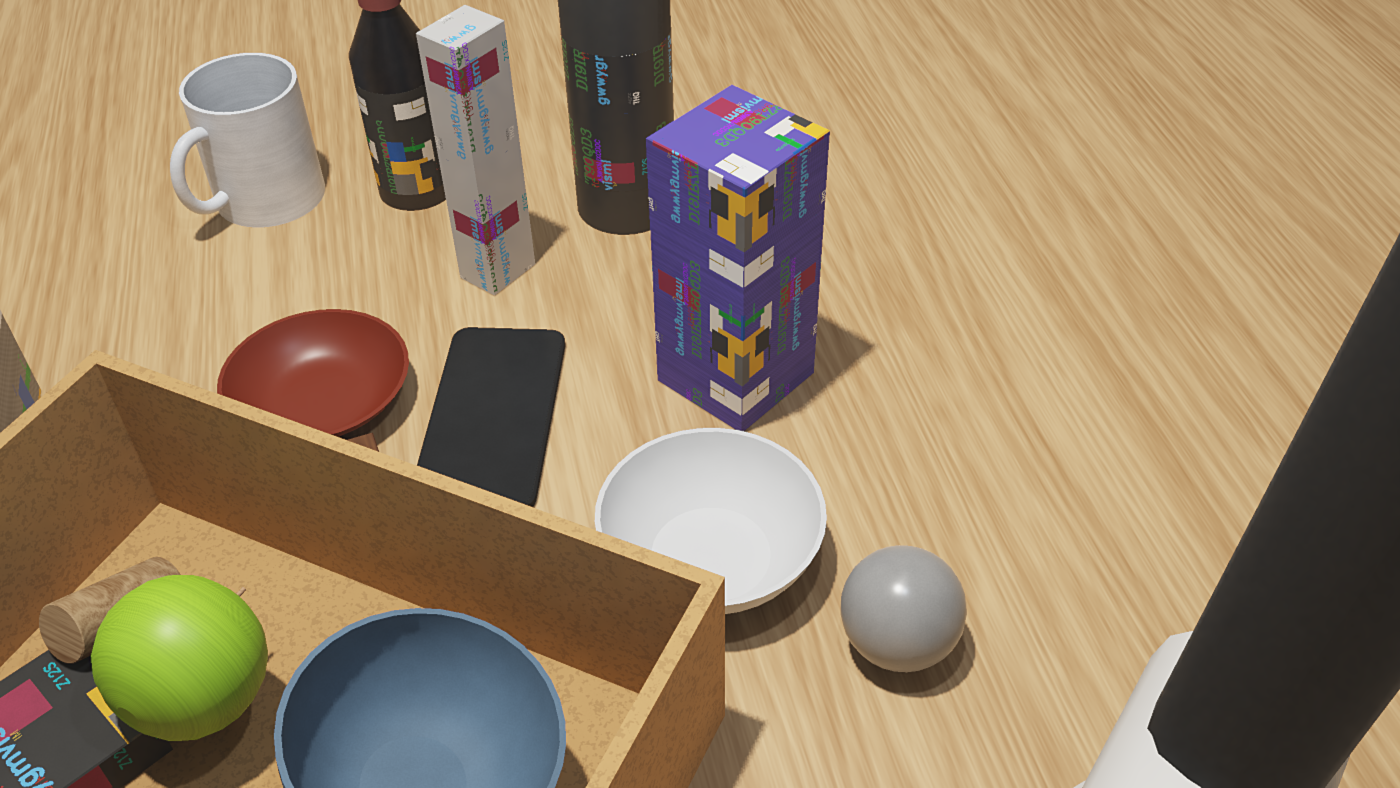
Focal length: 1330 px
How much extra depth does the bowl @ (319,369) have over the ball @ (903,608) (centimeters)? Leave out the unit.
21.1
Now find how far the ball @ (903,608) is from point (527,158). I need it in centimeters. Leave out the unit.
54.5
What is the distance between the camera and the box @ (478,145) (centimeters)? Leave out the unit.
86.2
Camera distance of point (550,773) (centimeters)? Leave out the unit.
61.0
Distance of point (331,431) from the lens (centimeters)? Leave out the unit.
81.7
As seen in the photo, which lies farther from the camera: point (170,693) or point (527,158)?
point (527,158)
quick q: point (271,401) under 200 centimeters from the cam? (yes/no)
Yes.
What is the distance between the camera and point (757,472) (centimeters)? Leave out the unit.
79.3
